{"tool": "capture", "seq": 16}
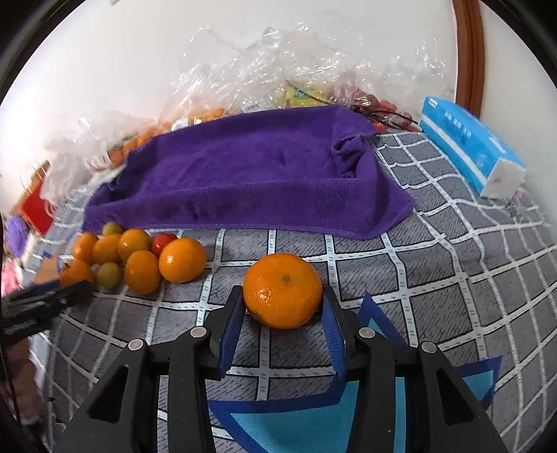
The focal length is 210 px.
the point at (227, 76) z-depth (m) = 0.318
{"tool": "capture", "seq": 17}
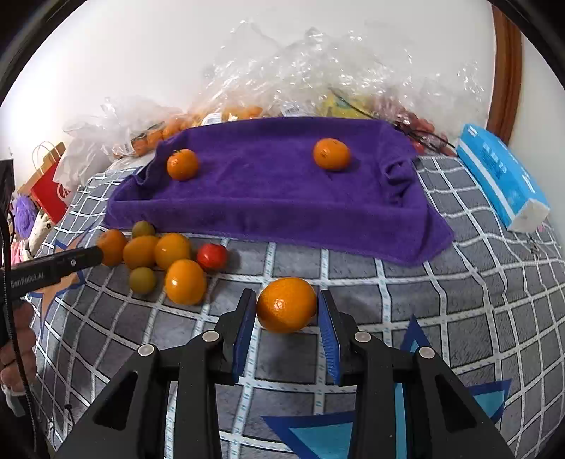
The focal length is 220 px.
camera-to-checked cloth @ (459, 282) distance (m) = 0.126
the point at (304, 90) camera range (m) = 0.306
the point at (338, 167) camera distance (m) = 0.225
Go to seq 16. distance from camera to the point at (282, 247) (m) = 0.155
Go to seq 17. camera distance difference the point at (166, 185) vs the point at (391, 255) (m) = 0.105
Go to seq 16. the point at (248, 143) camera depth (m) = 0.282
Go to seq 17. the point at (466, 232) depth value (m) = 0.161
